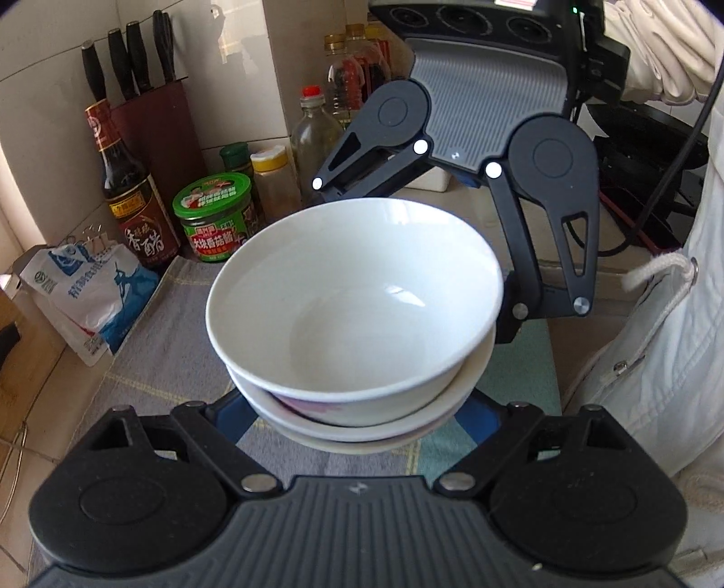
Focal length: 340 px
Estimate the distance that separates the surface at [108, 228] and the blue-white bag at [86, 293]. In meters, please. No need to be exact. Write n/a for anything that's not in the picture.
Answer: 0.10 m
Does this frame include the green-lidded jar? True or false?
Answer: true
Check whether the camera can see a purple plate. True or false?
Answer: false
